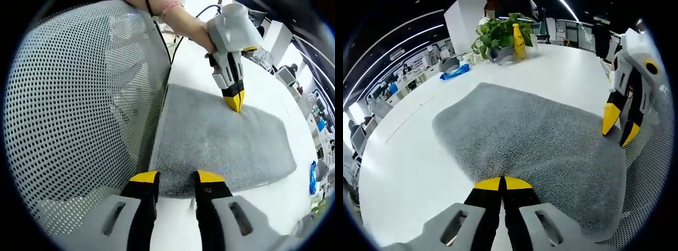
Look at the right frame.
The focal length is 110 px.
<question>Which lies at a shorter distance from the camera: the spot at (512, 155) or the yellow bottle located at (518, 42)? Answer in a sentence.</question>
<answer>Between the spot at (512, 155) and the yellow bottle located at (518, 42), the one that comes first in depth is the spot at (512, 155).</answer>
<question>Measure how far the potted plant located at (495, 34) and the yellow bottle located at (518, 42) are from each other. Answer in a sentence.</question>
<answer>The distance from the potted plant located at (495, 34) to the yellow bottle located at (518, 42) is 13.2 cm.</answer>
<question>which is nearer, the grey towel located at (537, 138) or the potted plant located at (495, 34)
Answer in a sentence.</question>
<answer>In the depth comparison of the grey towel located at (537, 138) and the potted plant located at (495, 34), the closer one is the grey towel.</answer>
<question>Which one is closer to the lens, the spot at (588, 87) or the spot at (454, 167), in this image? Answer in a sentence.</question>
<answer>Comparing the spot at (588, 87) and the spot at (454, 167), the smaller distance from the camera belongs to the spot at (454, 167).</answer>
<question>Estimate the distance from the camera to the spot at (491, 135). Answer in a sentence.</question>
<answer>By my estimate, the spot at (491, 135) is 15.9 cm from the camera.</answer>
